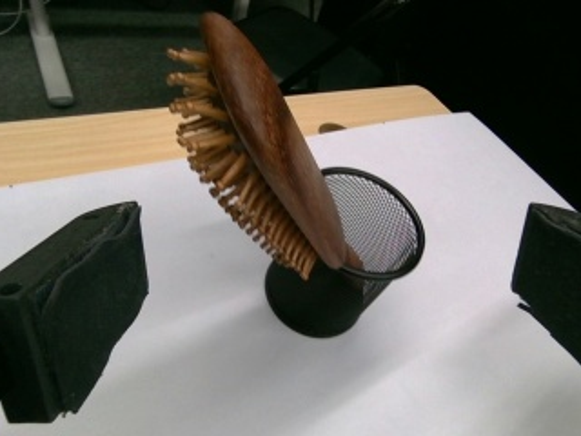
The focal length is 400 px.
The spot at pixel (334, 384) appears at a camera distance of twenty-eight centimetres.
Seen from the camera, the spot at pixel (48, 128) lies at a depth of thirty-nine centimetres.
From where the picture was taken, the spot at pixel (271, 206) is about fifteen centimetres away.
